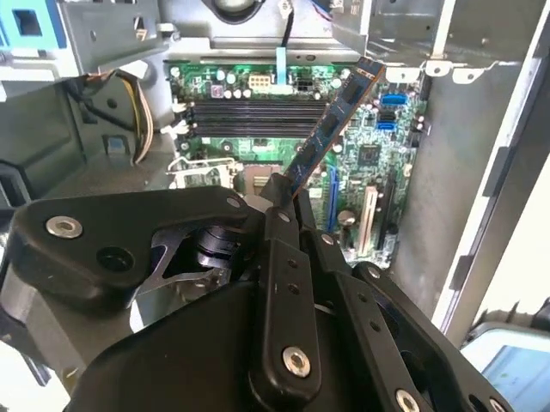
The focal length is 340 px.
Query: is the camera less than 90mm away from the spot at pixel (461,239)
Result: no
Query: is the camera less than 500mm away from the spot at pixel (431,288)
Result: yes
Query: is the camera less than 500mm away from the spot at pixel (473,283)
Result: yes
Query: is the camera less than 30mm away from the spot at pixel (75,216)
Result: no
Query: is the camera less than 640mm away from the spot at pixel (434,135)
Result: yes
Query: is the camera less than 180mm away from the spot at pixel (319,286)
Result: yes
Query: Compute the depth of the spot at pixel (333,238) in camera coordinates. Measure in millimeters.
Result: 125
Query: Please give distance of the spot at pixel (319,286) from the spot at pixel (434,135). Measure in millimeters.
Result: 268
